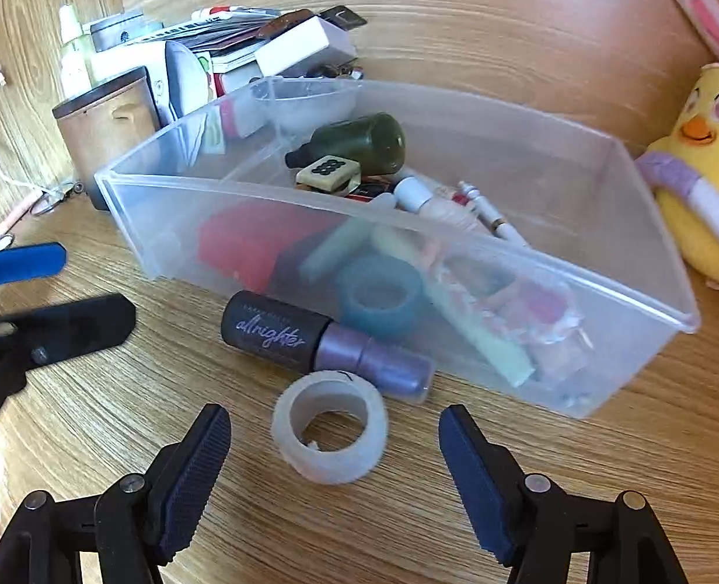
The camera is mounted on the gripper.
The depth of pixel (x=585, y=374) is 111 millimeters.
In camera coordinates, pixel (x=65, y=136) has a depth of 205 millimeters.
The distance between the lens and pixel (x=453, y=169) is 245 millimeters.
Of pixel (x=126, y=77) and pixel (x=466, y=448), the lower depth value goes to pixel (x=466, y=448).
